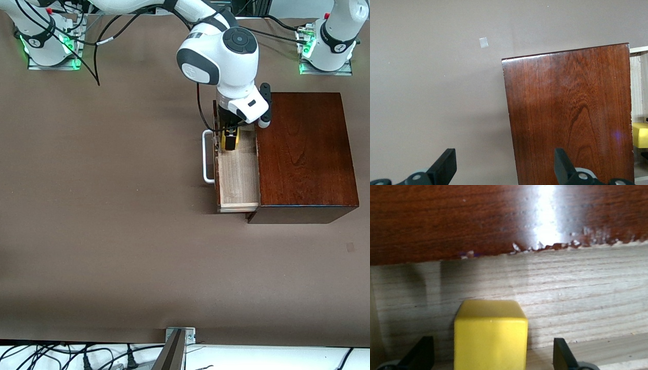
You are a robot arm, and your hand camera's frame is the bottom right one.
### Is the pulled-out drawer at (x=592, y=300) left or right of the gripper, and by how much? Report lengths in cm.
right 9.0cm

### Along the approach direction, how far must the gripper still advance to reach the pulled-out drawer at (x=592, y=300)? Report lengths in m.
0.031m

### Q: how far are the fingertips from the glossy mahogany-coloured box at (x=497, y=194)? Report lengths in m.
0.118m

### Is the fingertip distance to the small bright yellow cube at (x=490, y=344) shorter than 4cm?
yes

